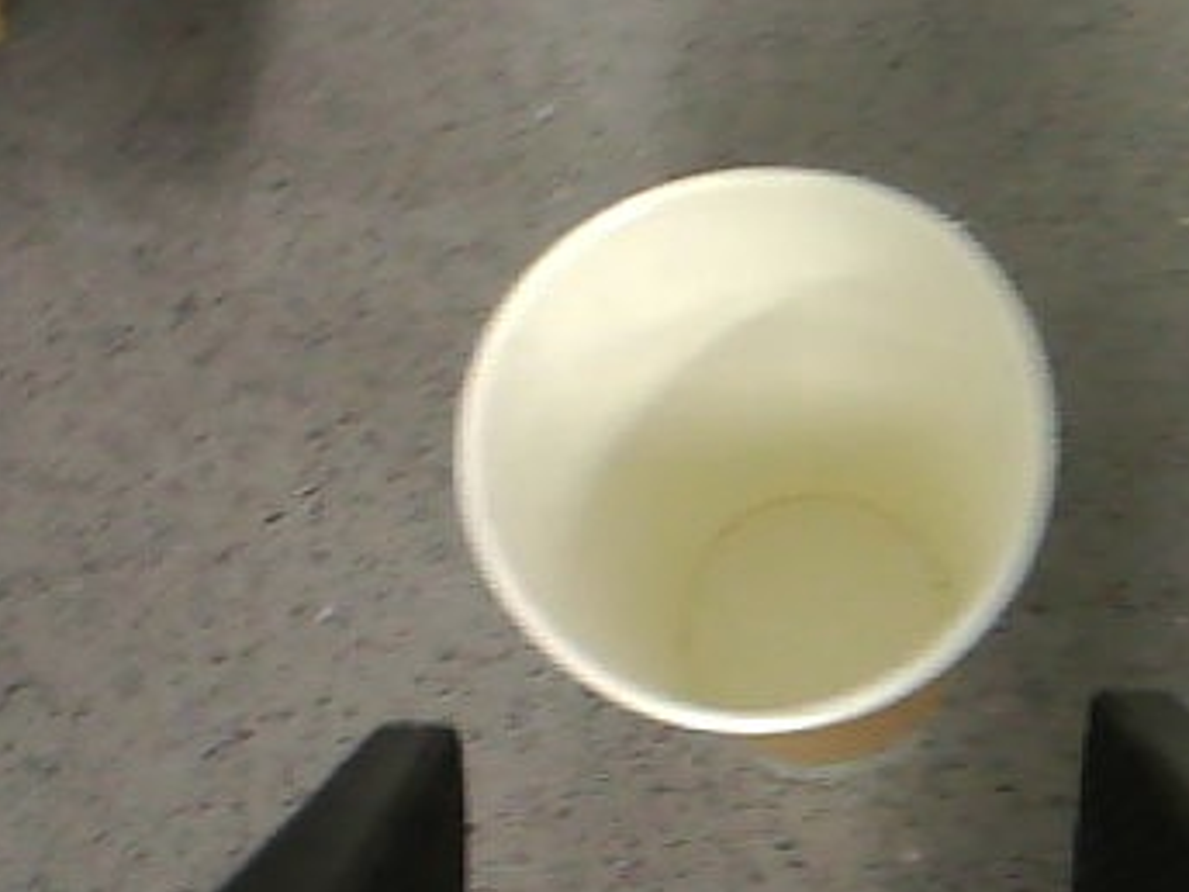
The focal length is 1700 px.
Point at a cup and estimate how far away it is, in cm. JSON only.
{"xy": [758, 409], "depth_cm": 32.5}
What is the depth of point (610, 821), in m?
0.364
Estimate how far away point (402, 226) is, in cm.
42.7
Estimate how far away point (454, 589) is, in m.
0.388
